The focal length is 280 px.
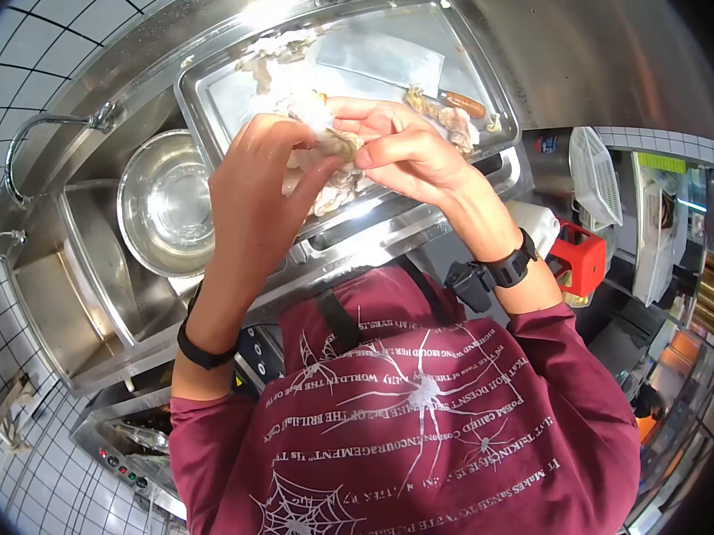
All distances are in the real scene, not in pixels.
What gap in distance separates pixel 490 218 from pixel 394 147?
12.2cm

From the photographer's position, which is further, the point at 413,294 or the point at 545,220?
the point at 545,220

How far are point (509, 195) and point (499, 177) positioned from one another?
0.046m

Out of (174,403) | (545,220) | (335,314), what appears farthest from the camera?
(545,220)

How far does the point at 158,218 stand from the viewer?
2.066 feet

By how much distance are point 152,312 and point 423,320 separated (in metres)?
0.670

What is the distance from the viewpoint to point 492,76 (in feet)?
1.365

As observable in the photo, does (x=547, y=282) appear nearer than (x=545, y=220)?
Yes

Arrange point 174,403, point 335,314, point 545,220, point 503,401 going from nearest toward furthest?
point 503,401
point 174,403
point 335,314
point 545,220

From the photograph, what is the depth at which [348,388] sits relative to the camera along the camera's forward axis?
0.244 metres

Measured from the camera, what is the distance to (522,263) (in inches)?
10.06

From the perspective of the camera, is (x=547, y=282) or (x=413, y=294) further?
(x=413, y=294)

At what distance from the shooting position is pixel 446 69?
1.355ft

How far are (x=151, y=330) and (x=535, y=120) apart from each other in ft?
3.332

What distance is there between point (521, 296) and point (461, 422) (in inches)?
6.02

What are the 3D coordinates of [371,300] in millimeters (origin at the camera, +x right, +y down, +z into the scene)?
(21, 48, 398)

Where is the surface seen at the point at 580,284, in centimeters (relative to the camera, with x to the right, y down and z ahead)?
(124.5, 9.9, 114.4)

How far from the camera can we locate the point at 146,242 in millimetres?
615

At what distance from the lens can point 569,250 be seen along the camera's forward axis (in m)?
1.131

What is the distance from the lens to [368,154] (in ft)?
0.634

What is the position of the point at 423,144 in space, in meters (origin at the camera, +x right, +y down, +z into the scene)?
(0.051, -0.090, 0.185)

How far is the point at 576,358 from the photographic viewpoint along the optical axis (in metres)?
0.208

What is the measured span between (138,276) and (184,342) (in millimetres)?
741
